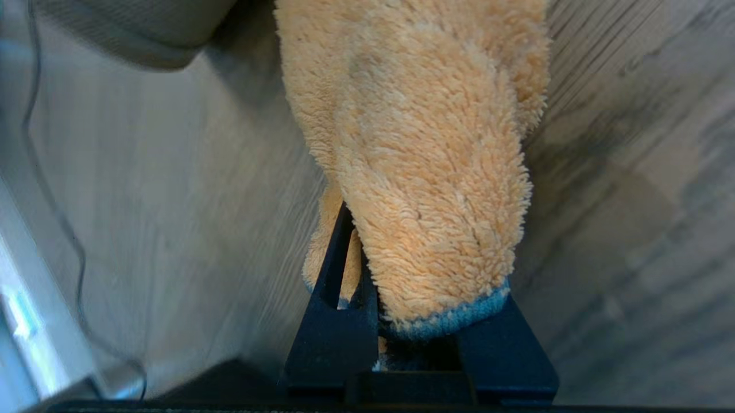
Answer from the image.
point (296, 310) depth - 32.8 cm
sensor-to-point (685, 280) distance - 15.8 cm
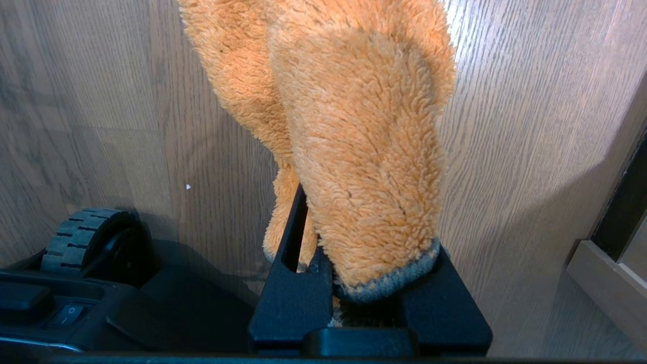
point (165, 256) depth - 52.0 cm
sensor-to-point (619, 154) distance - 36.6 cm
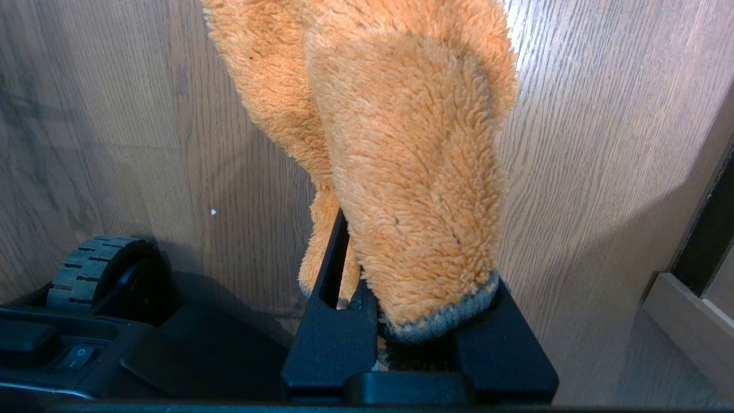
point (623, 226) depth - 40.2 cm
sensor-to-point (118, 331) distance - 34.8 cm
